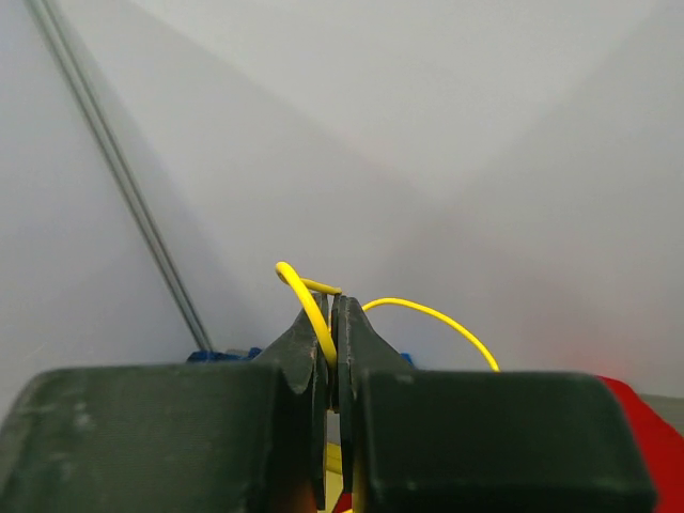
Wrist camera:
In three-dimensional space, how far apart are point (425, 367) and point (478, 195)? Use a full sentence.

The vector from point (425, 367) to point (478, 195) has a length of 0.409 m.

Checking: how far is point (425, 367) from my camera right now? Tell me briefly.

Point (425, 367) sits 0.888 m from the camera.

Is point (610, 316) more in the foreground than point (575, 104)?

No

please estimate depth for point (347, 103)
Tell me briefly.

By my estimate, point (347, 103) is 0.644 m from the camera.

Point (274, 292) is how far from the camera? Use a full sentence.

The distance from the camera to point (274, 292) comes out to 0.921 m.

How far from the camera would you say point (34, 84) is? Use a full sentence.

The distance from the camera to point (34, 84) comes out to 0.718 m.

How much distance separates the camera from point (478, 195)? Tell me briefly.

The depth of point (478, 195) is 0.649 m.

